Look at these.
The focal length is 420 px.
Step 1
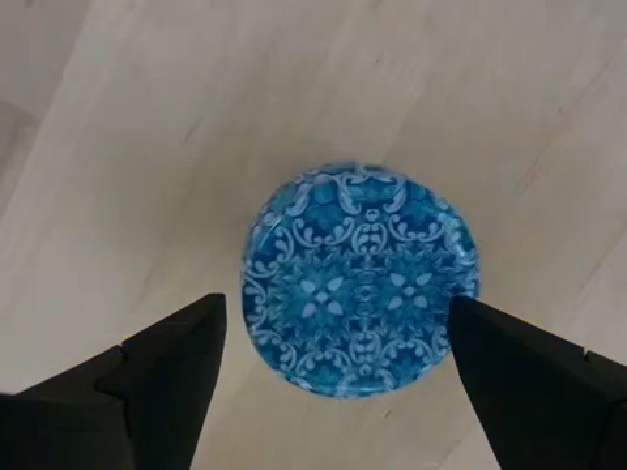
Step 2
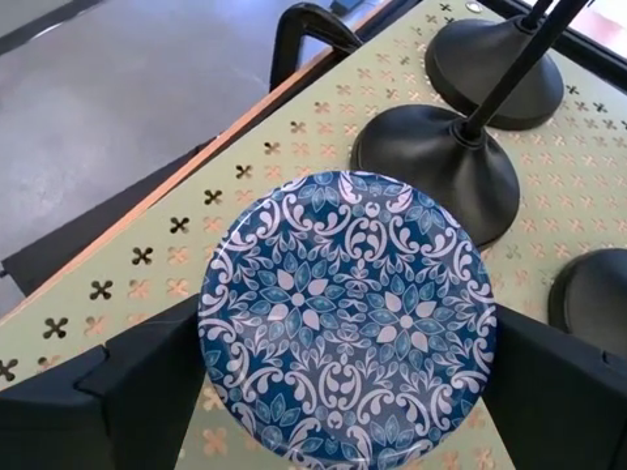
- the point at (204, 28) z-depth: 162.8 cm
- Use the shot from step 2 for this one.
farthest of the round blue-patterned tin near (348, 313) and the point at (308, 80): the point at (308, 80)
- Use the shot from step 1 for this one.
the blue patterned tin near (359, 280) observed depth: 10.7 cm
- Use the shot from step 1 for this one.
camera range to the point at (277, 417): 15.8 cm
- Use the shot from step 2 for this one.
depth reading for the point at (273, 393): 7.9 cm
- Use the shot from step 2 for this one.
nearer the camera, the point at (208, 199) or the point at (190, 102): the point at (208, 199)
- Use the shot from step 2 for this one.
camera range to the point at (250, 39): 165.1 cm
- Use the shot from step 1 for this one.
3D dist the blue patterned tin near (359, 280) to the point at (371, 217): 1.6 cm
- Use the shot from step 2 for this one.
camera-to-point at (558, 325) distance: 15.1 cm
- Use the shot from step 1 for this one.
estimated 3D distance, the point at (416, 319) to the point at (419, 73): 7.3 cm
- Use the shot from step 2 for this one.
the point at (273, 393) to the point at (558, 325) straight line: 11.8 cm
